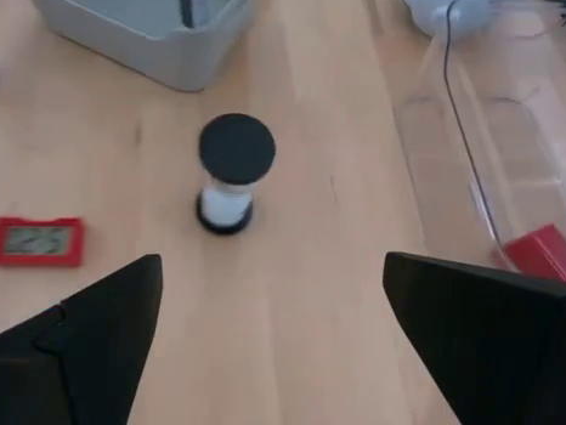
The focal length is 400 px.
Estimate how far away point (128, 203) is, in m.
0.317
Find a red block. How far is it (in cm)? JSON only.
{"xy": [543, 256], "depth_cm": 28.3}
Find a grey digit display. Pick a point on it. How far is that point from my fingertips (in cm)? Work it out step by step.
Where the fingertips would meet: pixel (279, 273), depth ≈ 10.9 cm
Grey digit display: pixel (30, 241), depth ≈ 28.5 cm
Forward = object depth - fingertip depth = 28.5 - 10.9 = 17.6 cm
Right of the fingertips ≈ -16.3 cm
Down from the fingertips ≈ 0.7 cm
Total distance = √(forward² + right² + down²) = √(17.6² + (-16.3)² + 0.7²) = 24.0 cm
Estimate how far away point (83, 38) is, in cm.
35.5
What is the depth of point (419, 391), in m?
0.284
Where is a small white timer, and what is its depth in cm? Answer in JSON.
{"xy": [236, 137], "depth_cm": 23.4}
